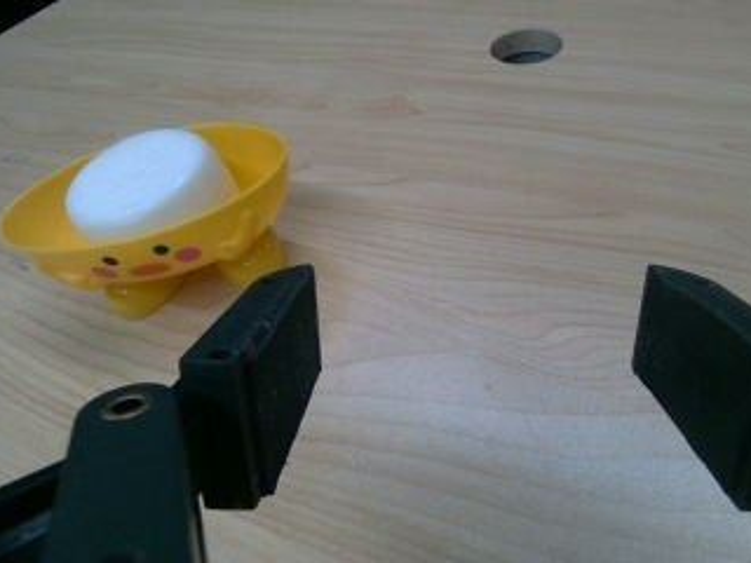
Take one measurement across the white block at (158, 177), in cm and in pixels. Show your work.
Real size ≈ 6.4 cm
Edge pixels: (65, 209), (219, 158)
Size in pixels = √((219 − 65)² + (209 − 158)²) = 162 px
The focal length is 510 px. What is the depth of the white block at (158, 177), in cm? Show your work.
Distance = focal length × real size ÷ size in pixels = 510 × 6.4 ÷ 162 = 20.1 cm
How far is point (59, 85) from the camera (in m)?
0.425
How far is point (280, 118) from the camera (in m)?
0.342
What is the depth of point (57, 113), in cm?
39.4
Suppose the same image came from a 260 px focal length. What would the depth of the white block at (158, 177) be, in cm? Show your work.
Distance = focal length × real size ÷ size in pixels = 260 × 6.4 ÷ 162 = 10.3 cm
